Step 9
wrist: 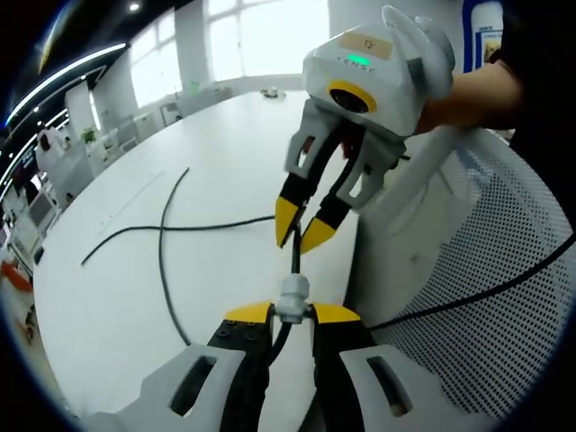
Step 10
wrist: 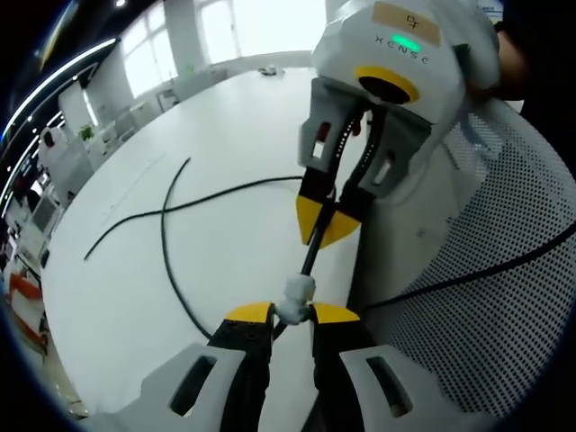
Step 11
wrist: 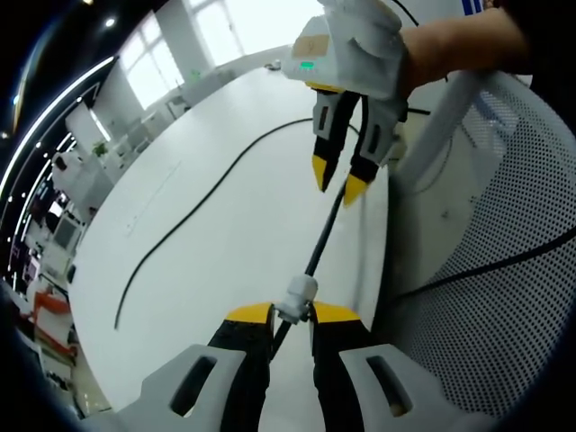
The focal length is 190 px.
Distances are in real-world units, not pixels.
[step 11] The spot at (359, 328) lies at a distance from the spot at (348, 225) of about 18.7 centimetres.
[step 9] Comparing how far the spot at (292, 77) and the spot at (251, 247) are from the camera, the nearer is the spot at (251, 247).
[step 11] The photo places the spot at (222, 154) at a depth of 45.6 centimetres.
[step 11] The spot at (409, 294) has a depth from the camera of 17.6 centimetres.
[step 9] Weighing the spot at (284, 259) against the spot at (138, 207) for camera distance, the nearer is the spot at (284, 259).
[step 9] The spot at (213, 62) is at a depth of 179.5 centimetres.
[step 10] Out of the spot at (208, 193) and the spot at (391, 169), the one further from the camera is the spot at (208, 193).
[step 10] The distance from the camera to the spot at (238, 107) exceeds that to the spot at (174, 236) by 37.1 centimetres.
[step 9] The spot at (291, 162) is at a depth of 14.9 centimetres.
